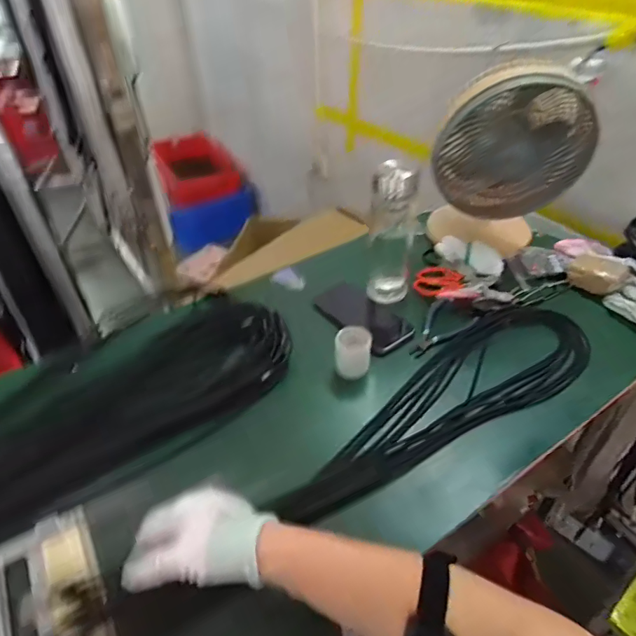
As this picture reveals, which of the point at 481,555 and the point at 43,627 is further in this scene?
the point at 481,555

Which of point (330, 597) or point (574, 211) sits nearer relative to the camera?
point (330, 597)

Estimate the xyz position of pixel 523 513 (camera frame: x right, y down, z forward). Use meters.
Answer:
(0.417, 0.397, 0.933)

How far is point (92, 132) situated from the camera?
3.345 feet

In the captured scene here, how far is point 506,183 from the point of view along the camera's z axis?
2.372 ft

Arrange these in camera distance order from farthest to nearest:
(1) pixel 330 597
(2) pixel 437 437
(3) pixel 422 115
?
(3) pixel 422 115 > (2) pixel 437 437 > (1) pixel 330 597

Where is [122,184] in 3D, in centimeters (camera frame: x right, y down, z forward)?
(-45.0, -30.7, 105.8)

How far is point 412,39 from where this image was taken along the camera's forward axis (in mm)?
1172

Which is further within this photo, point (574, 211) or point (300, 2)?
point (300, 2)

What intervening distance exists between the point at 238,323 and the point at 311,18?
3.813ft

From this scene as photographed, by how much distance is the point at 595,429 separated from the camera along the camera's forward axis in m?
0.858

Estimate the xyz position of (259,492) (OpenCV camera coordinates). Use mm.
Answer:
(-82, 244, 643)

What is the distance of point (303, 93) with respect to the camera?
157.8 centimetres

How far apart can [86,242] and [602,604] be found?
197.3 centimetres

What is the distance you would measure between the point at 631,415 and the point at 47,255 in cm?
109.6

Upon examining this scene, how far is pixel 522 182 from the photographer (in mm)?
702

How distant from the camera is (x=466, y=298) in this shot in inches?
27.88

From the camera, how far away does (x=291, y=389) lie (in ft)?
2.120

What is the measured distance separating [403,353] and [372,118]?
3.308 feet

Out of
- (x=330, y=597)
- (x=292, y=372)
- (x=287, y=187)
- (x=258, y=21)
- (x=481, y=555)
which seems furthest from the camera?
(x=287, y=187)

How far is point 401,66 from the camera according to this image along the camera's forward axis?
47.83 inches

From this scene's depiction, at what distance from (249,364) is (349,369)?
14.7 centimetres

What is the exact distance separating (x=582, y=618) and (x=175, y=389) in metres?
1.139
